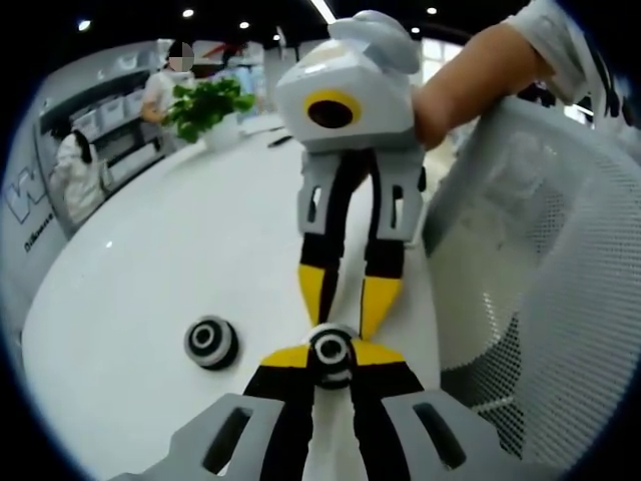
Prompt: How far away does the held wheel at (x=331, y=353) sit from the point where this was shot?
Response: 123 millimeters.

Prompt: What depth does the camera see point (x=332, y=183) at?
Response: 136 millimeters.

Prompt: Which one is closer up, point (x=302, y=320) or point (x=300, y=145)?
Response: Point (x=302, y=320).

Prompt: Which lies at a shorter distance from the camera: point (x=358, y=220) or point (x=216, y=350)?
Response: Point (x=216, y=350).

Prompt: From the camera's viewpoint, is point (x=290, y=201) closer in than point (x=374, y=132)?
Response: Nope.

